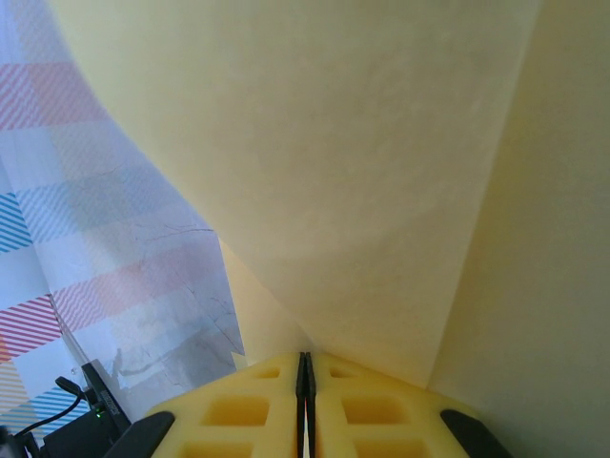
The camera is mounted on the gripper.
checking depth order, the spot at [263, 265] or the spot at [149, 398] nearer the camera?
the spot at [263, 265]
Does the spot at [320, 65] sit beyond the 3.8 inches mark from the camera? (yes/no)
no
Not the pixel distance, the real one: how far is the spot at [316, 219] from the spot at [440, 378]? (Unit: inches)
1.4 inches
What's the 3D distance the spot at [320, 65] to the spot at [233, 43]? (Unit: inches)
0.9 inches
